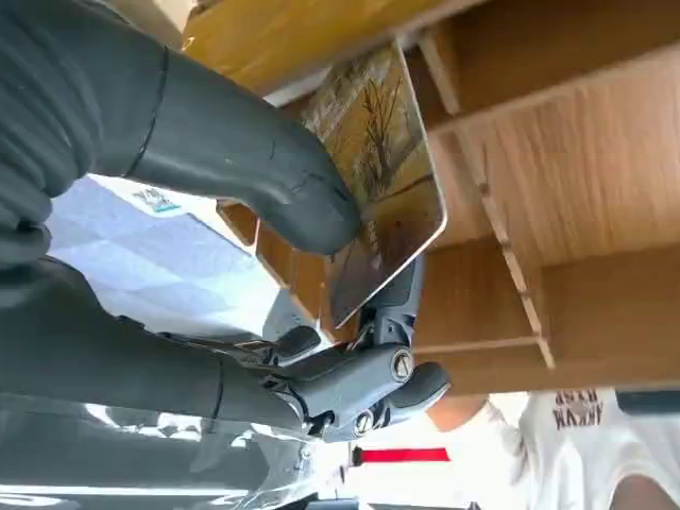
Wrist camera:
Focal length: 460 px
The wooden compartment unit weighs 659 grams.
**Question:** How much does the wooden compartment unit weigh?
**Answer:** The wooden compartment unit weighs 659 grams.

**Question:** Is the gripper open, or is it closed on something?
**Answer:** It is closed on a thin, flat card.

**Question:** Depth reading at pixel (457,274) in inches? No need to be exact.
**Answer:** ~10 in

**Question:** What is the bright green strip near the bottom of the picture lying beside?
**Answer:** The strip is red, not green.

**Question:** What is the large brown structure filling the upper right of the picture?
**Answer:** A wooden unit with divided compartments.

